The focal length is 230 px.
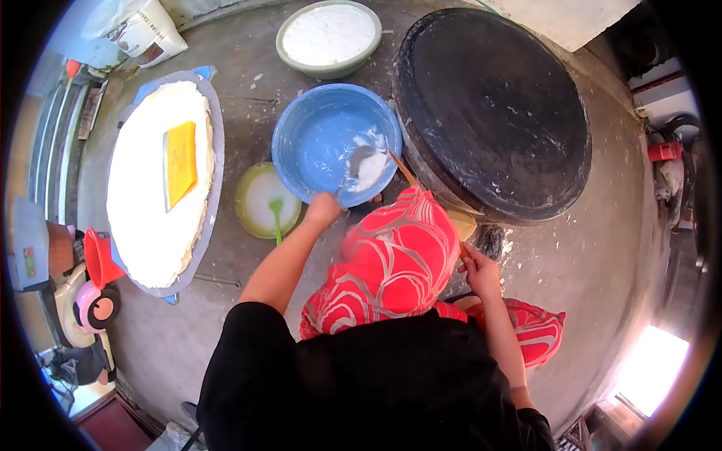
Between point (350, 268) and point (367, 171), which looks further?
point (367, 171)

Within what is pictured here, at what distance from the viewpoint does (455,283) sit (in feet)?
2.33

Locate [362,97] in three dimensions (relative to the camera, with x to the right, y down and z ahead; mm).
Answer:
(7, -324, 594)

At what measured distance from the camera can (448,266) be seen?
274 mm

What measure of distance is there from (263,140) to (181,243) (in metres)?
0.47

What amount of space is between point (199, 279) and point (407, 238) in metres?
0.85

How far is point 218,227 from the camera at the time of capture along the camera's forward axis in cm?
74.4

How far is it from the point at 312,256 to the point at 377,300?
0.45 m

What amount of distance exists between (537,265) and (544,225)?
0.536 ft

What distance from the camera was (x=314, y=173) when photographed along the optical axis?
0.70 metres

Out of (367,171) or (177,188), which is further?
(367,171)

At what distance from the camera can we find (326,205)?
468 millimetres

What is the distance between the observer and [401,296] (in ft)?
0.94

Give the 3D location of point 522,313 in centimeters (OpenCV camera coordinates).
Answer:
(34.7, 21.3, 36.8)

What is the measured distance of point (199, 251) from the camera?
0.38 meters

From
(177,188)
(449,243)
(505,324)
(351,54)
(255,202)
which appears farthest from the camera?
(255,202)

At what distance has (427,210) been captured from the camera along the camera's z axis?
290 millimetres

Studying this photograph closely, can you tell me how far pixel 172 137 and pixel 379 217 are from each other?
19.05 inches

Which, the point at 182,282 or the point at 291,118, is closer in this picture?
the point at 182,282

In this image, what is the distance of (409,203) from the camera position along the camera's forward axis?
31.0 centimetres

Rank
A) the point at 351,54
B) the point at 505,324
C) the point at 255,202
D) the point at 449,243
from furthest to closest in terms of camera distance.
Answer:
the point at 255,202, the point at 351,54, the point at 505,324, the point at 449,243

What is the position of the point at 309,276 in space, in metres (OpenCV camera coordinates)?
(-0.160, 0.202, 0.712)

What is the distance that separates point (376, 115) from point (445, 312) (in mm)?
547
